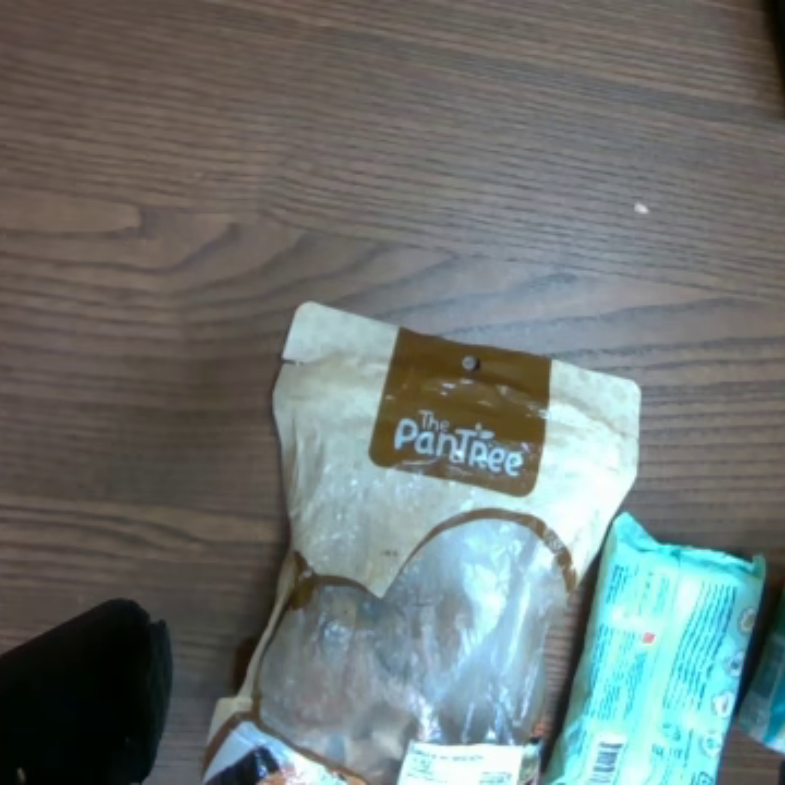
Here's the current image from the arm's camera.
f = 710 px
<question>In a mirror-image copy of the picture, is the brown Pan Tree pouch farther right than the teal packet at (677, 600)?</question>
<answer>Yes.</answer>
<question>If I drag the teal packet at (677, 600) straight away from the brown Pan Tree pouch, which way does it move in the image, left or right?</question>
<answer>Right.</answer>
